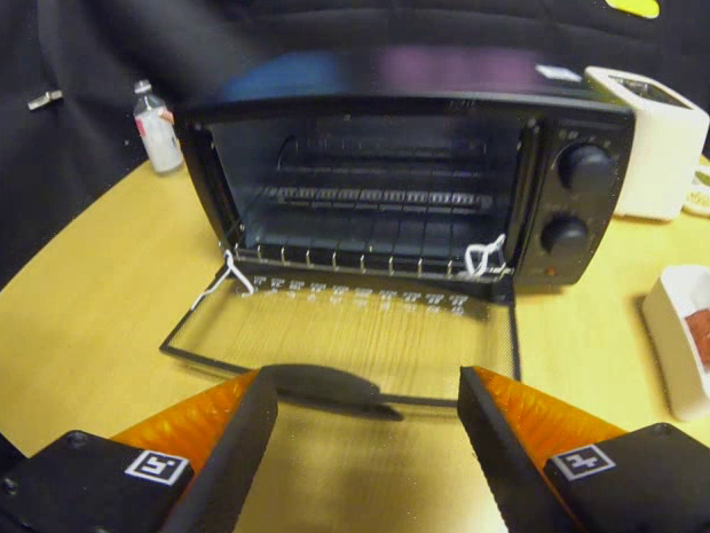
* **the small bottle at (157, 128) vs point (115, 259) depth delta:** 8.6 cm
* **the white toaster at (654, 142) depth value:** 28.1 cm
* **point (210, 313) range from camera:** 32.5 cm
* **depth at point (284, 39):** 64.6 cm
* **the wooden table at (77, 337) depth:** 32.2 cm
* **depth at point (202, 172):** 28.0 cm
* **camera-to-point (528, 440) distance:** 9.1 cm
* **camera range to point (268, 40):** 64.9 cm
